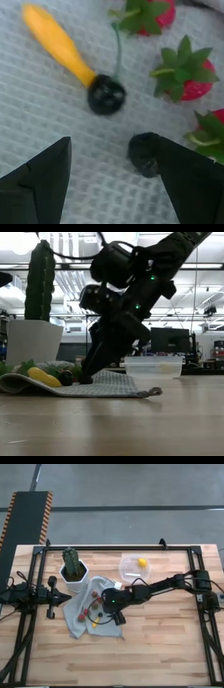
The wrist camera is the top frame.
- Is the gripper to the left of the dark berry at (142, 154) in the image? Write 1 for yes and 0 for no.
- 1
